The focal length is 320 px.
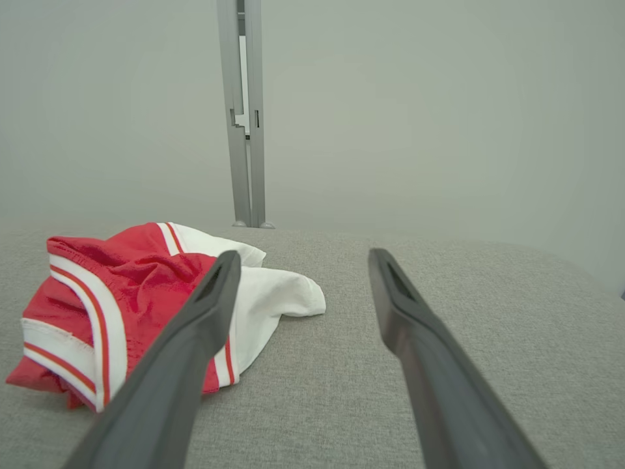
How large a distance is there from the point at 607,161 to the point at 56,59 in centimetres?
120.0

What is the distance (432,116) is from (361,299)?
502 millimetres

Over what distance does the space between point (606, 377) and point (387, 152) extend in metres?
0.538

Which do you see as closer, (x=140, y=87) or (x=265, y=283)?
(x=265, y=283)

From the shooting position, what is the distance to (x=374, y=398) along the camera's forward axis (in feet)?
0.764

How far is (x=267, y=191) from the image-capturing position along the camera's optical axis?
76.3 centimetres

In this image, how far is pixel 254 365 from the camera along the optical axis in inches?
9.79

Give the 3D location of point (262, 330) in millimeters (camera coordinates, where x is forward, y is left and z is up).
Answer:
(270, 43, -82)

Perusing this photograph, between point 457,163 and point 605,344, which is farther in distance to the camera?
point 457,163

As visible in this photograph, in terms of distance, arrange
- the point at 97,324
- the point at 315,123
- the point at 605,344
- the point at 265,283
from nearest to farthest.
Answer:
the point at 97,324, the point at 265,283, the point at 605,344, the point at 315,123

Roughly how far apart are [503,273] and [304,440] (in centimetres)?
31.8

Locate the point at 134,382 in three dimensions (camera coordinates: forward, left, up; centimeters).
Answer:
(6.0, 3.5, -2.9)

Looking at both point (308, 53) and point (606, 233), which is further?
point (606, 233)

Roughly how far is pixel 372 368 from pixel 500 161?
2.069 ft

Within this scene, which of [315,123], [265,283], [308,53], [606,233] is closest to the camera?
[265,283]

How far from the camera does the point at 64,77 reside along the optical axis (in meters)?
0.661

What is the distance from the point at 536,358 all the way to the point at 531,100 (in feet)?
1.901

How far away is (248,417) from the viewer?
8.40 inches

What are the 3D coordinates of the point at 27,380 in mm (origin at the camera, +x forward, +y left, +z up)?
(184, 178, -92)

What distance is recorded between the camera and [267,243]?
0.433m

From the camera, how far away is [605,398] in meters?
0.248

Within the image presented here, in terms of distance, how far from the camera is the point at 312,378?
0.796 ft

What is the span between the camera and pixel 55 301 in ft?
0.696
